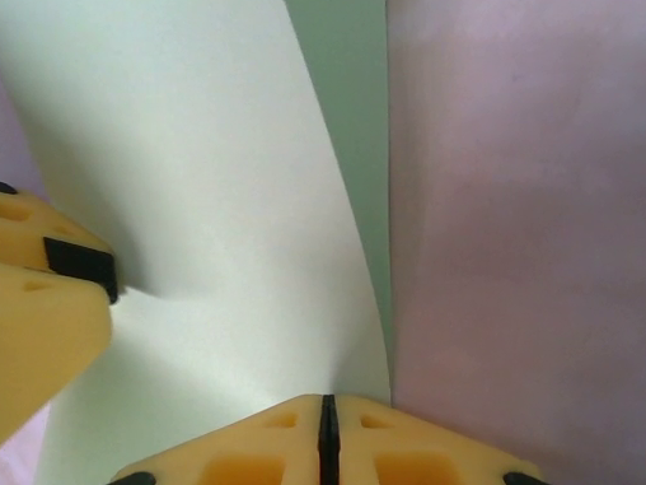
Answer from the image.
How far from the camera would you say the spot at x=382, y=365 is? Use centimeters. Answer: 9cm or so.
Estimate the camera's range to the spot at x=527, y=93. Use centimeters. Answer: 7cm.
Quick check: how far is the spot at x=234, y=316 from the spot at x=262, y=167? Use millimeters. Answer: They're about 33mm apart.
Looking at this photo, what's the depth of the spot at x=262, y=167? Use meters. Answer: The depth is 0.09m.
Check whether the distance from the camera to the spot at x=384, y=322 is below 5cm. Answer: No.
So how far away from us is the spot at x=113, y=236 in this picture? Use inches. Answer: It's roughly 5in from the lens.
